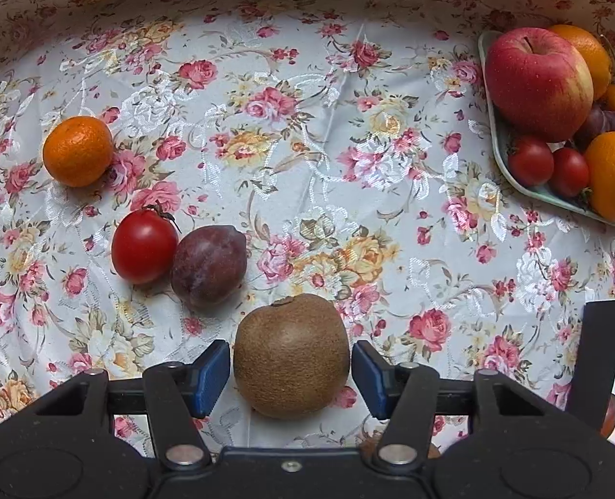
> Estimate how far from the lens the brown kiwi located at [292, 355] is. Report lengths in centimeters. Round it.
~13 centimeters
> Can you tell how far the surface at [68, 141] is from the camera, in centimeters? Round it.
~16 centimeters
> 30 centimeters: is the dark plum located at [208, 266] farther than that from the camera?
Nope
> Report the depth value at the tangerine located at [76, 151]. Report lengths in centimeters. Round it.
~16 centimeters
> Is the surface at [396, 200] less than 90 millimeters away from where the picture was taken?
Nope
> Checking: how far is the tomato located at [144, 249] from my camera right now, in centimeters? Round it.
~16 centimeters
